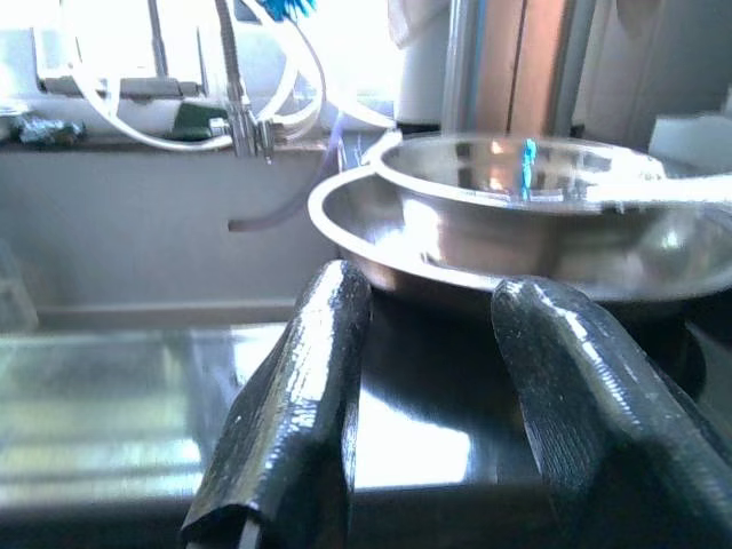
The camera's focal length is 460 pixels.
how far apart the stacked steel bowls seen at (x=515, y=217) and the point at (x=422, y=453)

~98 mm

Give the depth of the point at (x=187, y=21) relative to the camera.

~517 mm

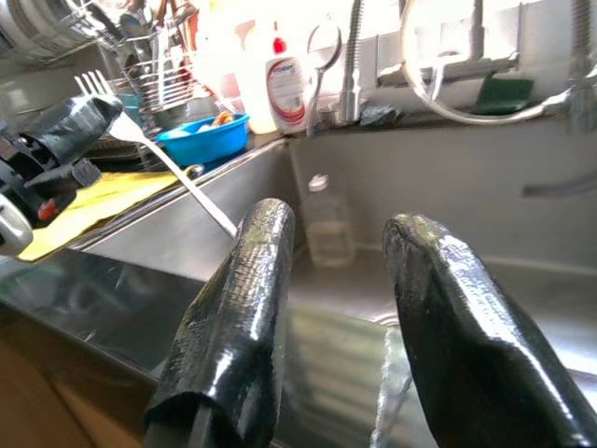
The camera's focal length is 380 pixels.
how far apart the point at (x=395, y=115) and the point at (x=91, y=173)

~430 mm

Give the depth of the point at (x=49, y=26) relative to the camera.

~709 mm

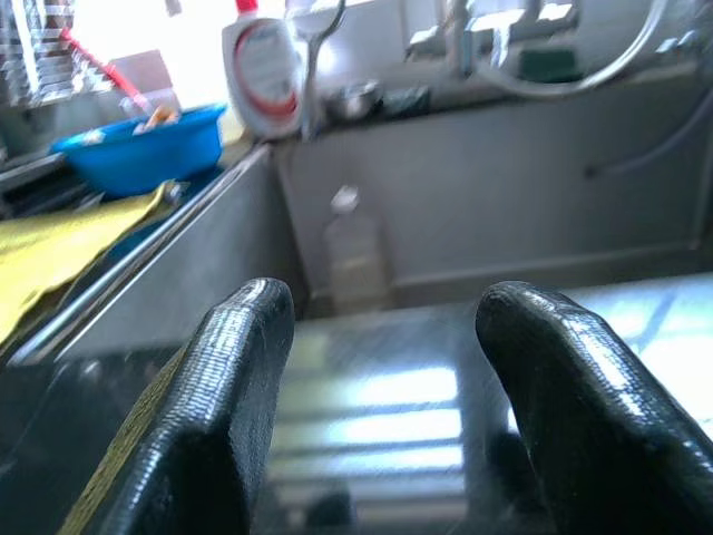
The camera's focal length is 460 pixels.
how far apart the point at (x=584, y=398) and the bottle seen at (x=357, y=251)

~470 mm

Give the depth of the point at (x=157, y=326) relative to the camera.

~275 mm

